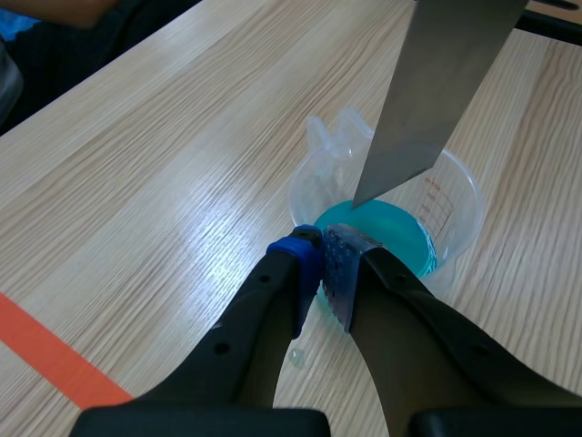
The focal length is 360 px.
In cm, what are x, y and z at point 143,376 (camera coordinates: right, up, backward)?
(-9.0, -9.0, -21.1)

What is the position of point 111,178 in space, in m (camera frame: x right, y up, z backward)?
(-0.150, 0.038, -0.291)

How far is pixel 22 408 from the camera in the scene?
201 millimetres

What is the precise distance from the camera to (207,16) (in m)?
0.425

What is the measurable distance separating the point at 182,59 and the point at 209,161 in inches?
6.02

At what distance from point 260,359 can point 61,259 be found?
0.240 metres

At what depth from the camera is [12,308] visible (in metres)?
0.232

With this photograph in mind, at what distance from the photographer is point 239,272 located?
248mm

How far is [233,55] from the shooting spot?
0.383 metres

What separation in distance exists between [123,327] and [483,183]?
0.952ft

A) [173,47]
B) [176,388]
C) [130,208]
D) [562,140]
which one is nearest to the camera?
[176,388]

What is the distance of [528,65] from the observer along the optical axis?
0.380 meters

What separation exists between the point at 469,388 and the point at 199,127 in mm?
310

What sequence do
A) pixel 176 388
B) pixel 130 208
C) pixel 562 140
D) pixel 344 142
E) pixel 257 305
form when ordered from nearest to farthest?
pixel 176 388
pixel 257 305
pixel 344 142
pixel 130 208
pixel 562 140

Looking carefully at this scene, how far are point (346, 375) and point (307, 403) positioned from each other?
0.092 ft

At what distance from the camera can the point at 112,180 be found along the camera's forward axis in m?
0.290

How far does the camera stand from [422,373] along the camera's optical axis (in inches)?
2.91

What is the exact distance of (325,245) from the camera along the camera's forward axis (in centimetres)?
12.1

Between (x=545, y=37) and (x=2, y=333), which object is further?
(x=545, y=37)

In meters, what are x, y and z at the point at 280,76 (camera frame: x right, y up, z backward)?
(-0.014, 0.153, -0.364)

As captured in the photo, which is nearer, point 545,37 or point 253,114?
point 253,114

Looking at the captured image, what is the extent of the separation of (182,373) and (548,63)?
47.8 cm

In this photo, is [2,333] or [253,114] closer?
[2,333]
